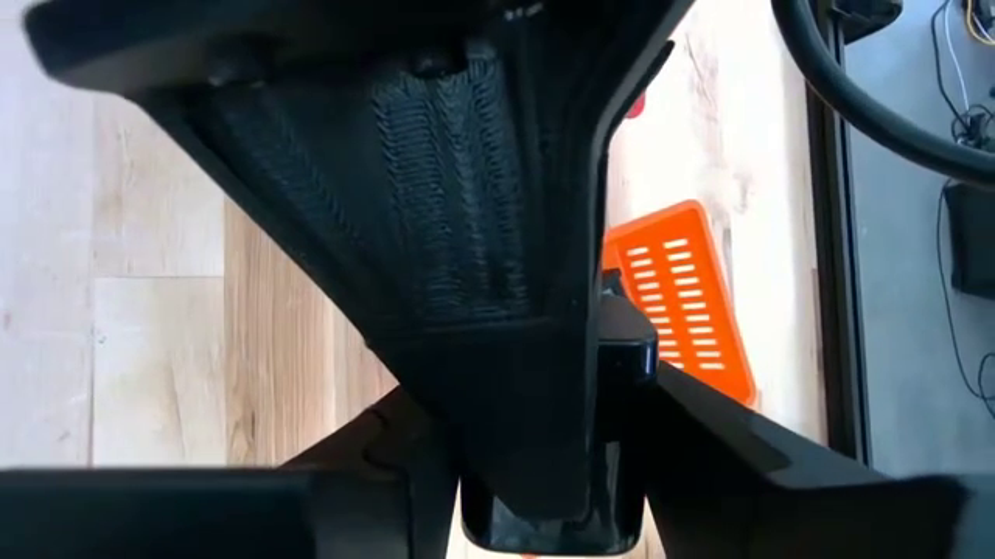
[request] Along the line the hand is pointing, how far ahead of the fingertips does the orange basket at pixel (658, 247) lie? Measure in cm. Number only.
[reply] 17.2
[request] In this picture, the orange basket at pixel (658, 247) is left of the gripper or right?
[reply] right
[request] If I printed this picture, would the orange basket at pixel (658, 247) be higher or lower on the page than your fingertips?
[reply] higher
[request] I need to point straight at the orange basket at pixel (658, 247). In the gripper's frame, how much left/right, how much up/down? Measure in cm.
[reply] right by 7.7; down by 2.4
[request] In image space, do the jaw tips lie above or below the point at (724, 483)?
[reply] above
